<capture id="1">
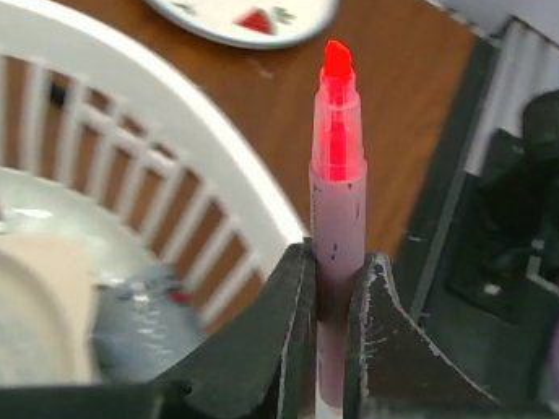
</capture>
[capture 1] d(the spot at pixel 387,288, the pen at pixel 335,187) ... 2.0 centimeters.
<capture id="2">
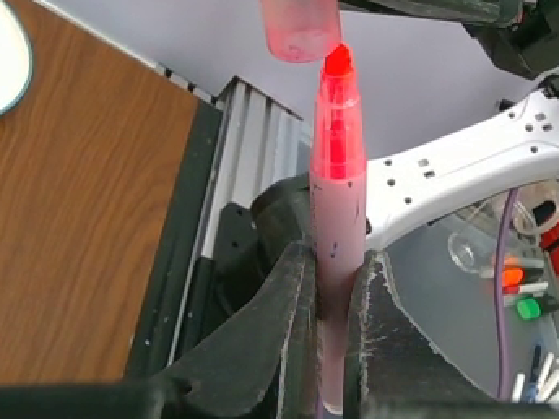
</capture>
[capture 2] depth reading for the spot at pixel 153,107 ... 64.3 centimeters.
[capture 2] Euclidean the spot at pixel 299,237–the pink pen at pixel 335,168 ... 34.8 centimeters.
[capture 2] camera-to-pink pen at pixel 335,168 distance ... 11.2 centimeters.
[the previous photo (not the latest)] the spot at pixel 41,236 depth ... 31.0 centimeters.
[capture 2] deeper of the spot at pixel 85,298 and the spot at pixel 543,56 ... The spot at pixel 85,298.
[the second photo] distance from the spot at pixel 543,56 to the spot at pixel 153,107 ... 44.0 centimeters.
